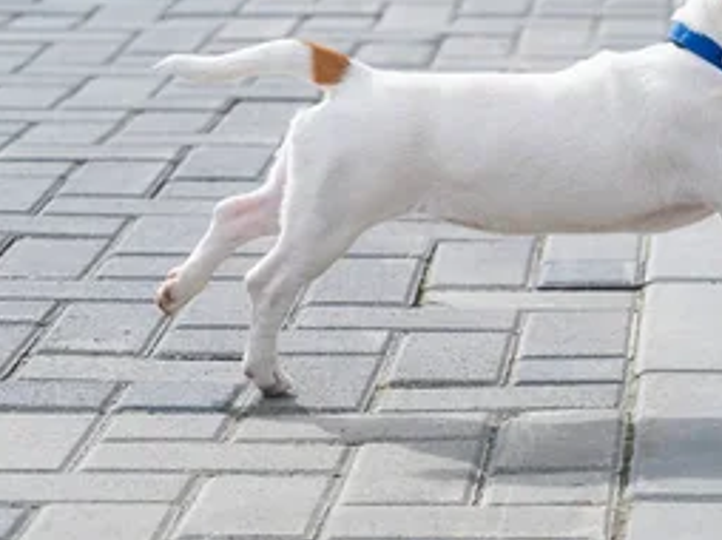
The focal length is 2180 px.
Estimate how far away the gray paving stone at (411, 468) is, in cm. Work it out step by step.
Edges: (349, 472), (478, 472)
Real size ≈ 25.2 cm
Apparent size = 478 - 349 = 129 px
Distance from the camera = focal length · real size / apparent size = 2180 · 25.2 / 129 = 425.9 cm
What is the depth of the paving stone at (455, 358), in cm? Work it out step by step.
Edges: (393, 359), (505, 358)
Real size ≈ 25.1 cm
Apparent size = √((505 - 393)² + (359 - 358)²) = 112 px
Distance from the camera = focal length · real size / apparent size = 2180 · 25.1 / 112 = 488.6 cm
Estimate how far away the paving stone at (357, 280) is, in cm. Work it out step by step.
Edges: (310, 288), (417, 290)
Real size ≈ 26.3 cm
Apparent size = √((417 - 310)² + (290 - 288)²) = 107 px
Distance from the camera = focal length · real size / apparent size = 2180 · 26.3 / 107 = 535.8 cm
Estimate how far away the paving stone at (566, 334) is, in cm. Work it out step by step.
Edges: (520, 335), (628, 333)
Real size ≈ 24.9 cm
Apparent size = √((628 - 520)² + (335 - 333)²) = 108 px
Distance from the camera = focal length · real size / apparent size = 2180 · 24.9 / 108 = 502.6 cm
